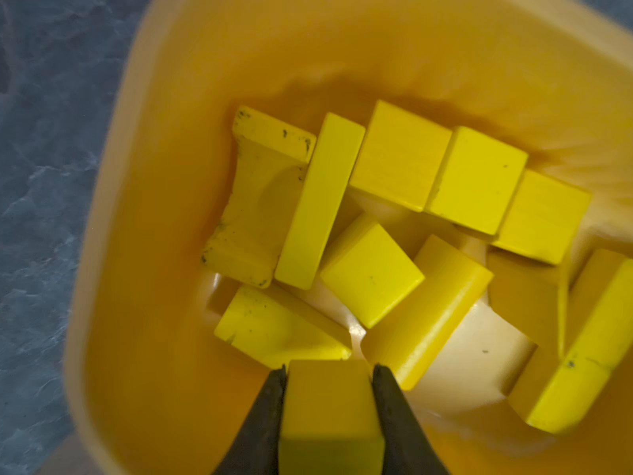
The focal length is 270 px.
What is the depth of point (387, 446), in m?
0.068
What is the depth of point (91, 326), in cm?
7.1
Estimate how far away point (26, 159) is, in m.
0.124
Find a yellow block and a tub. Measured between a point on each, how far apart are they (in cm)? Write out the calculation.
Yellow block: pixel (328, 412), depth ≈ 7.2 cm
Tub: pixel (136, 214), depth ≈ 7.2 cm
Offset across the image ≈ 7.2 cm
Depth offset = 7.2 - 7.2 = 0.0 cm
Distance = sqrt(offset across the image^2 + depth offset^2) = sqrt(7.2^2 + 0.0^2) = 7.2 cm
